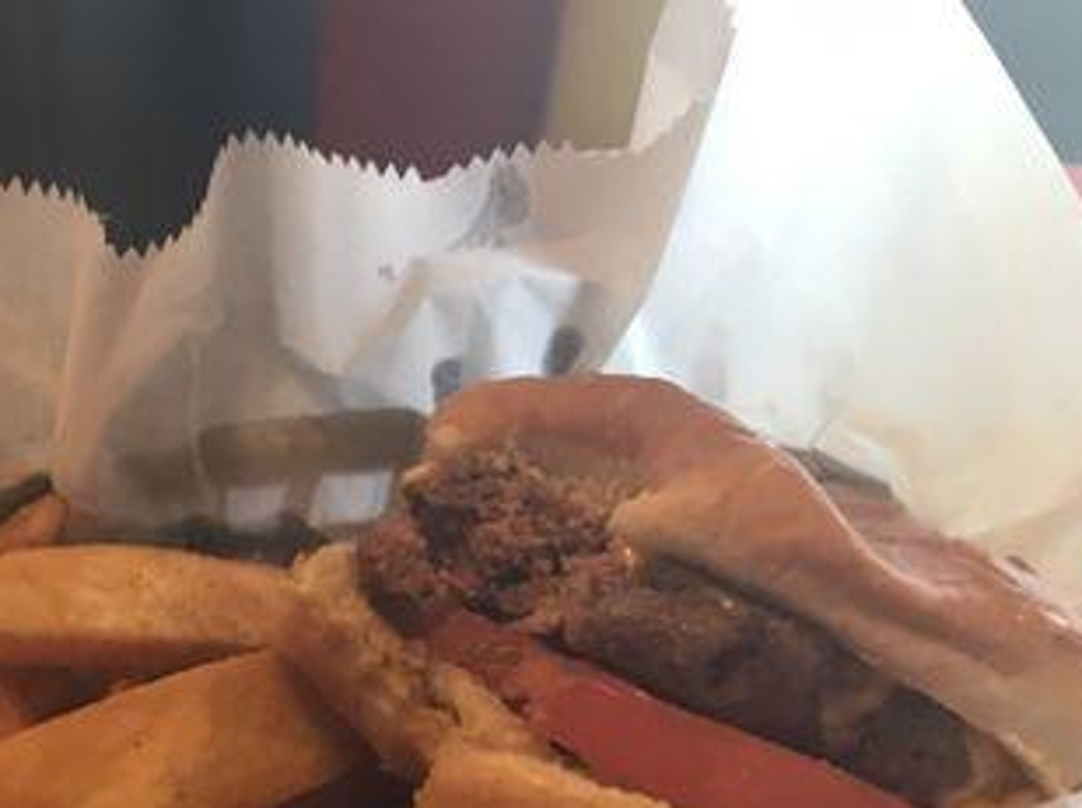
[INFO] depth to the burger patty (cm): 41.4
[INFO] the spot at pixel column 901, row 330 camera range (cm): 50.4
[INFO] nearer of the spot at pixel column 628, row 218 and the spot at pixel column 810, row 764: spot at pixel column 810, row 764
[INFO] Euclidean distance the burger patty at column 646, row 617 to the spot at pixel column 810, row 764 (cm): 3.1
[INFO] the top bun at column 814, row 550 z-depth (cm): 41.1
[INFO] range the top bun at column 814, row 550 to the burger with cheese and tomato at column 688, row 690 (cm): 2.6
[INFO] farther from lens, the burger with cheese and tomato or the spot at pixel column 915, row 22: spot at pixel column 915, row 22
